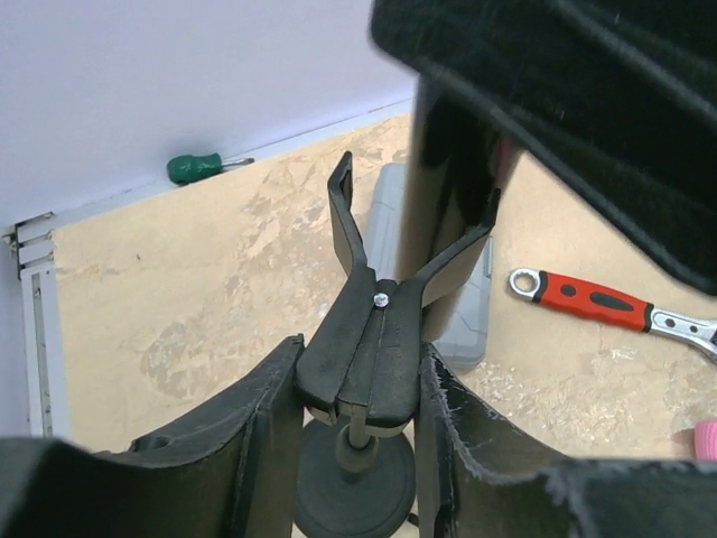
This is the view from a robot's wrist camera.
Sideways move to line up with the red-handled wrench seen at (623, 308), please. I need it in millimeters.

Right: 227mm

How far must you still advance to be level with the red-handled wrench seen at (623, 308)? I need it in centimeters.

19.0cm

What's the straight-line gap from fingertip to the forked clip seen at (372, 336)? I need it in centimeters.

2.0cm

